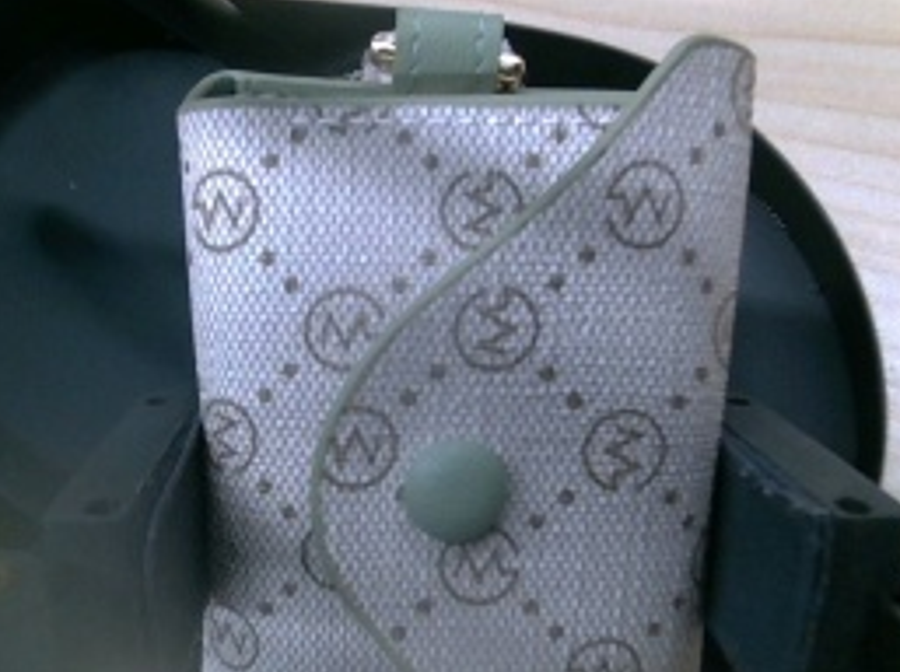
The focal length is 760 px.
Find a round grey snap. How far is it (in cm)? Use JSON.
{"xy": [457, 491], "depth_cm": 7.6}
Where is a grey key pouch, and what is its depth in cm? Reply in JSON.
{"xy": [471, 421], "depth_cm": 7.6}
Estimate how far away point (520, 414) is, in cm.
7.6
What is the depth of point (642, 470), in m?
0.077
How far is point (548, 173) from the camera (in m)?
0.072
